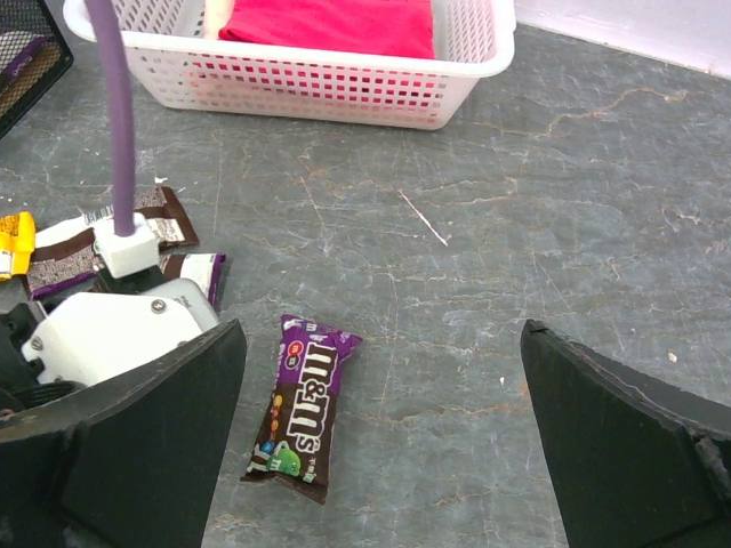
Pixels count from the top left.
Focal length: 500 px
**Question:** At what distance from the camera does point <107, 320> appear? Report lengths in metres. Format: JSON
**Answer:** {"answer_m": 0.192}

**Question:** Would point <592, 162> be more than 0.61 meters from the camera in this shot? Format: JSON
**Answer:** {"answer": false}

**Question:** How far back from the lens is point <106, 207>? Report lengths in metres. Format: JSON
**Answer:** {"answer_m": 0.414}

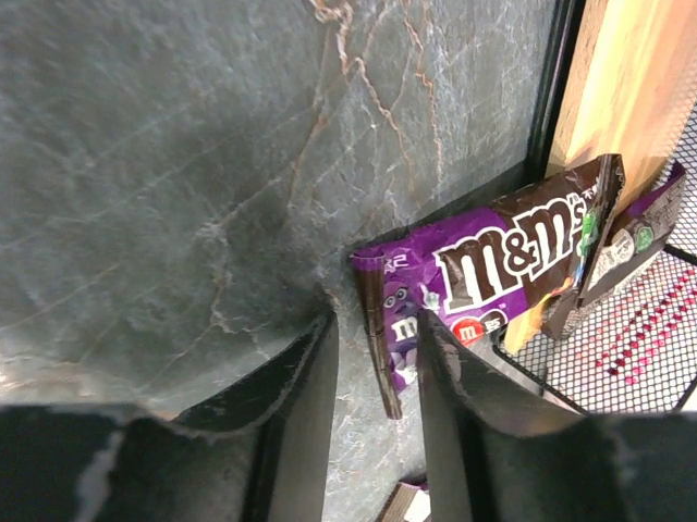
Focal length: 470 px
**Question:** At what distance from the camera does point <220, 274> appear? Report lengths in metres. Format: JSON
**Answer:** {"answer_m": 0.113}

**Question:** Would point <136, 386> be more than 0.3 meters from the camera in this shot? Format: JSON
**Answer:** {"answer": false}

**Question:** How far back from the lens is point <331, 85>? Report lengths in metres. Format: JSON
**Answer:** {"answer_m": 0.107}

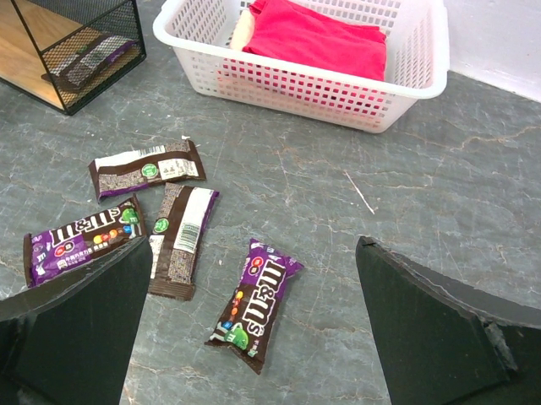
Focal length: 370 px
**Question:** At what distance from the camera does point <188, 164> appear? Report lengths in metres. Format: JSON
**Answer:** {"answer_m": 0.429}

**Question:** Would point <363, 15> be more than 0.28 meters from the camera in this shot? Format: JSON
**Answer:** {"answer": true}

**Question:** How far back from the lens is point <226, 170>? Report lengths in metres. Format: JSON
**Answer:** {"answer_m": 0.447}

